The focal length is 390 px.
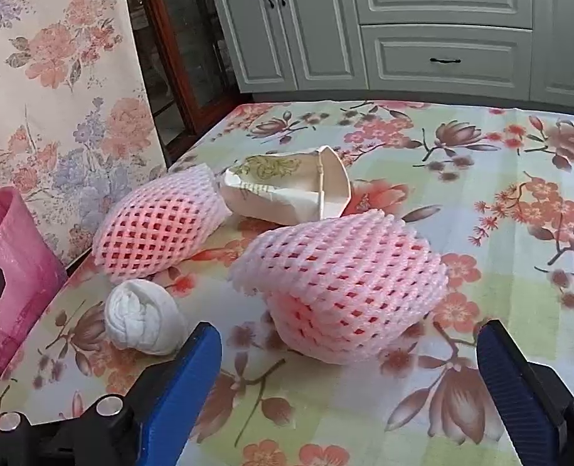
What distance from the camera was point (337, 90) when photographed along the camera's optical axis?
5.853 feet

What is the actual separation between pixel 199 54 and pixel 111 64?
1591mm

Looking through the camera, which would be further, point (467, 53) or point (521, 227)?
point (467, 53)

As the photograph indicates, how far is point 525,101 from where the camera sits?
1.34m

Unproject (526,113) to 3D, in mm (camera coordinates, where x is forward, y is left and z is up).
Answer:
(344, -253, 131)

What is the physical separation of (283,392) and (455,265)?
13.7 cm

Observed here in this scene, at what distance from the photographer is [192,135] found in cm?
205.0

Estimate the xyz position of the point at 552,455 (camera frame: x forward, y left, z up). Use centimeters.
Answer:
(5.5, -5.2, -4.6)

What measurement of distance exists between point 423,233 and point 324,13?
1605 millimetres

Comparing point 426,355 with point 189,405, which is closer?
point 189,405

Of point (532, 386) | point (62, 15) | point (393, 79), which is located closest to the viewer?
point (532, 386)

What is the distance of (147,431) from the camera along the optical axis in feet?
0.24

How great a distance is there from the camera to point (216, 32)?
2.06 m

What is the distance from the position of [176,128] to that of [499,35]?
1.71 m

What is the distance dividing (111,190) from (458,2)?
4.561 feet

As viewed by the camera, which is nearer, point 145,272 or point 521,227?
point 521,227

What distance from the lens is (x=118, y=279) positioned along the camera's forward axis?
27.7 cm

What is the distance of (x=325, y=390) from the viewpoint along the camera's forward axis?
20.2 cm

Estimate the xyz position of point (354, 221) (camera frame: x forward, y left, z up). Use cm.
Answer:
(20.7, -3.6, 0.6)

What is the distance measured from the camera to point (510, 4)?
3.619 feet

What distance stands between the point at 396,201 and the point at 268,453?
21.0 cm

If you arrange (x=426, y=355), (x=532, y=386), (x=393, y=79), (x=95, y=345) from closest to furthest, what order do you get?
(x=532, y=386) → (x=426, y=355) → (x=95, y=345) → (x=393, y=79)

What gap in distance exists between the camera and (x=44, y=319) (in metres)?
0.32
